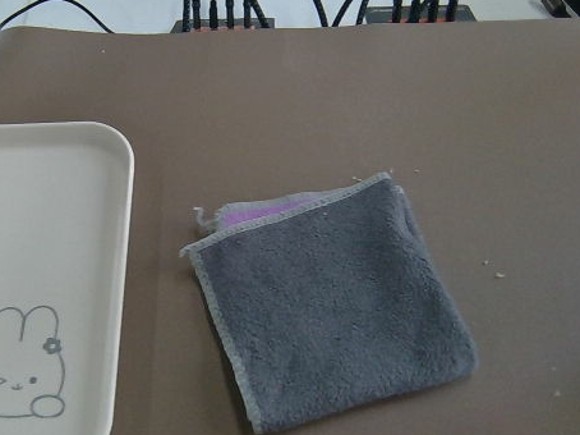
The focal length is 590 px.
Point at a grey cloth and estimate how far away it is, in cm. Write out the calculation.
Location: (331, 308)
Opposite edges: (221, 341), (428, 257)
Size in the image = √((428 - 221)² + (341 - 257)²) = 223 px
Actual size ≈ 12.1 cm
Distance = focal length × actual size / size in the image = 590 × 12.1 / 223 = 32.0 cm
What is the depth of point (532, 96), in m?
0.38
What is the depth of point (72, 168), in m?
0.38
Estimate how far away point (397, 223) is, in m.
0.33
